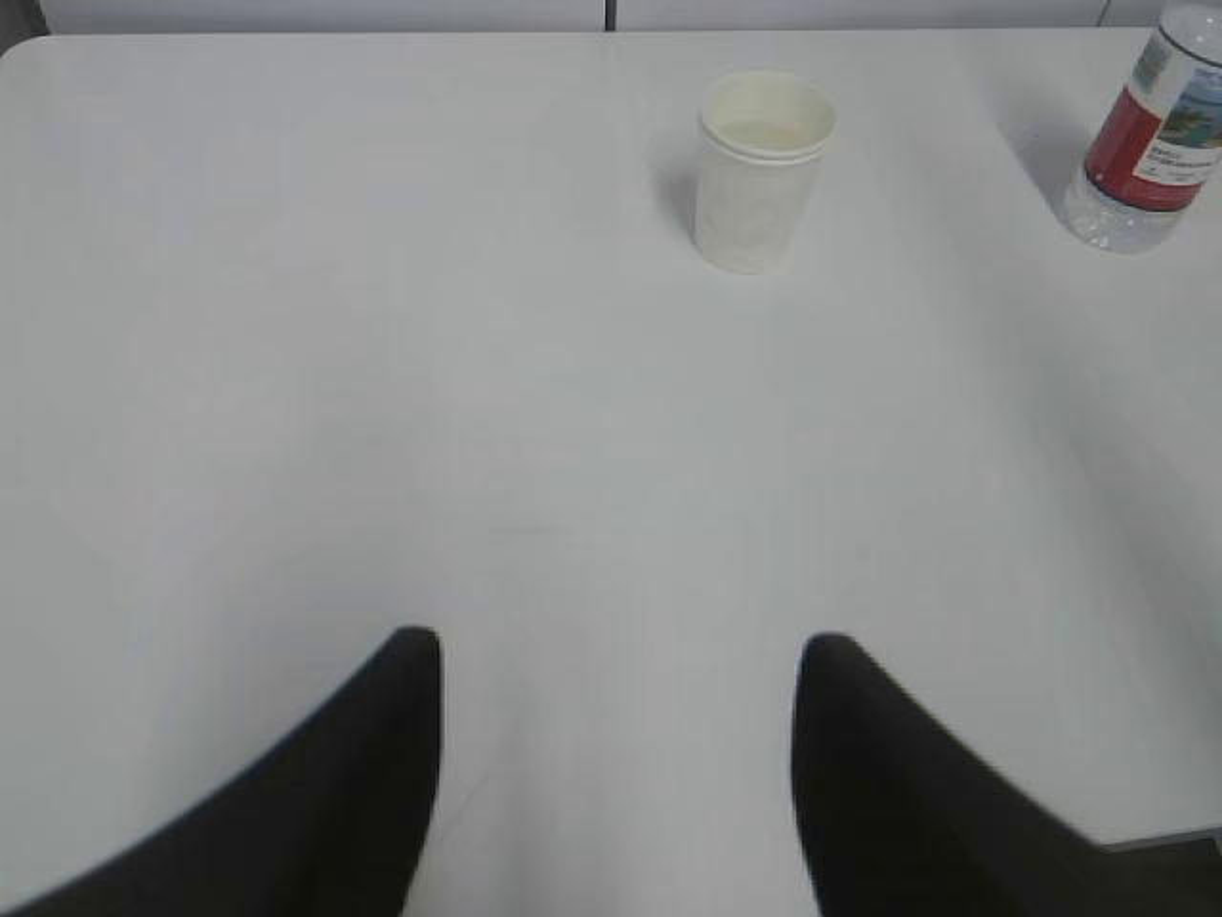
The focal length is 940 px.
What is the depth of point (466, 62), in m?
0.643
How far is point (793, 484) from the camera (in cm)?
42.9
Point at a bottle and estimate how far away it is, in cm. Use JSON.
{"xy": [1156, 151], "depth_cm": 49.4}
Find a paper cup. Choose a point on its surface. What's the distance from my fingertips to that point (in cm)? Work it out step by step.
Where the fingertips would meet: pixel (628, 674), depth ≈ 12.0 cm
Paper cup: pixel (766, 123), depth ≈ 50.4 cm
Forward = object depth − fingertip depth = 50.4 − 12.0 = 38.4 cm
Right of the fingertips ≈ 8.1 cm
Down from the fingertips ≈ -19.4 cm
Distance = √(forward² + right² + down²) = √(38.4² + 8.1² + (-19.4)²) = 43.8 cm
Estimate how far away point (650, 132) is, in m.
0.603
